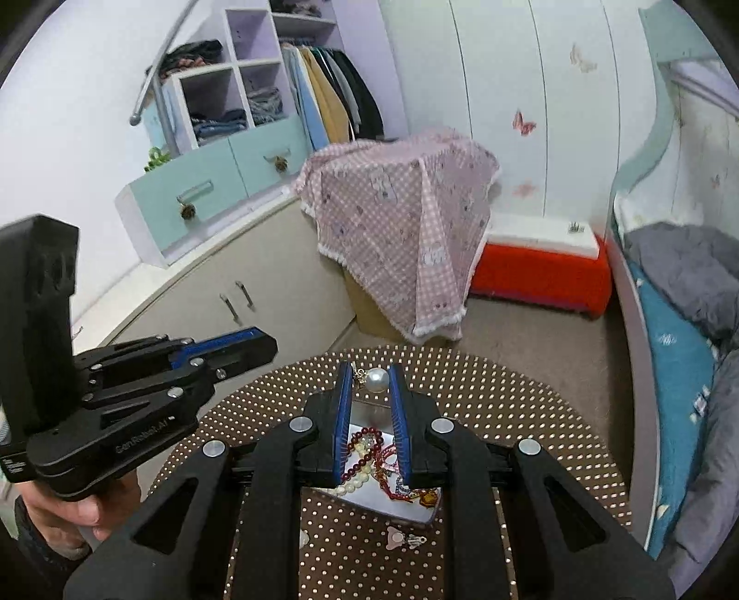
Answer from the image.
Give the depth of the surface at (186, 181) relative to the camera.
Around 0.675 m.
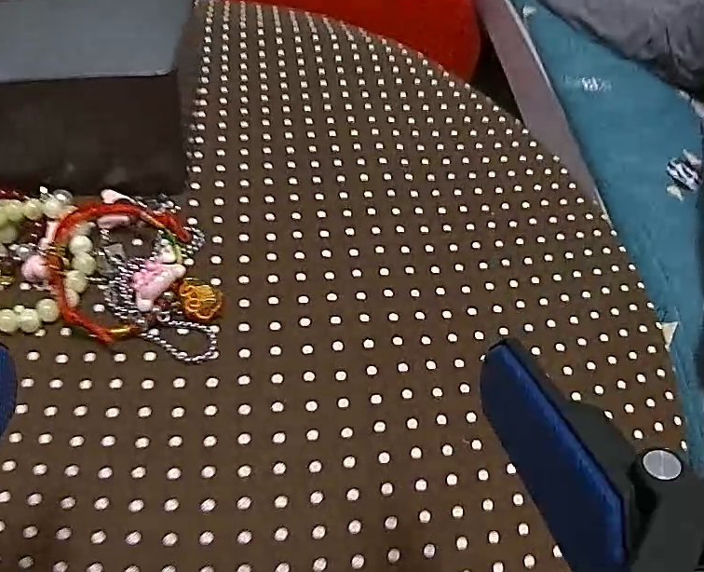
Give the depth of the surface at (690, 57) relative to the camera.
Around 0.899 m.
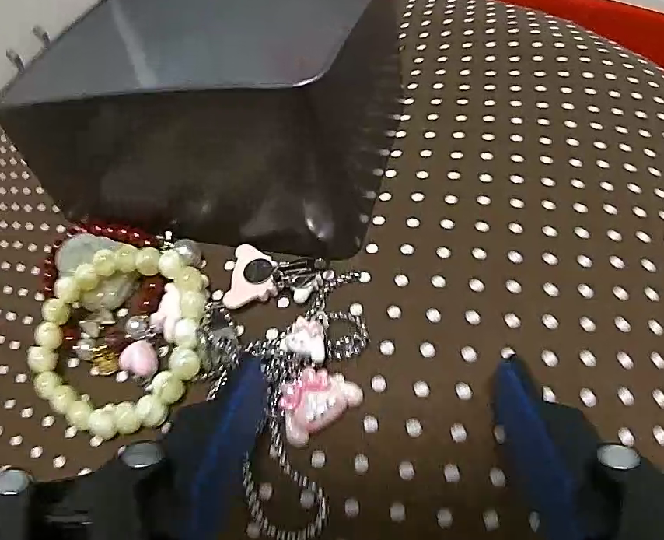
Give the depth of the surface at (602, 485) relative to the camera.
Around 0.066 m.
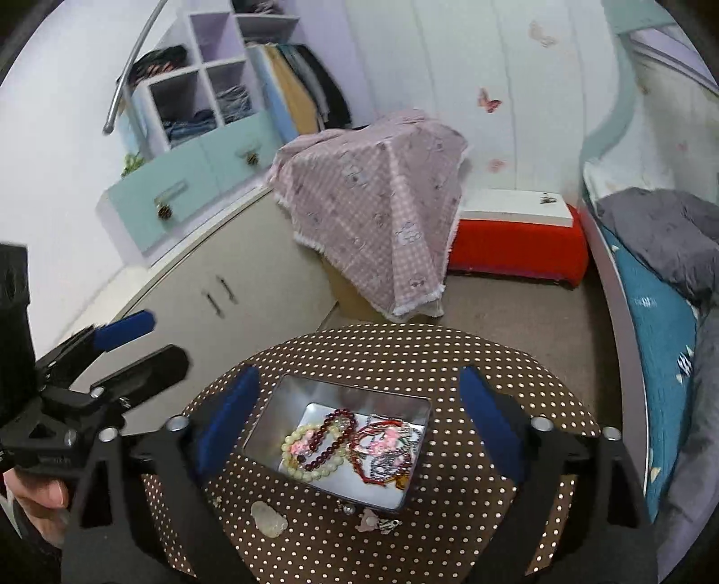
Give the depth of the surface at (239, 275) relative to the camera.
Around 0.870 m.
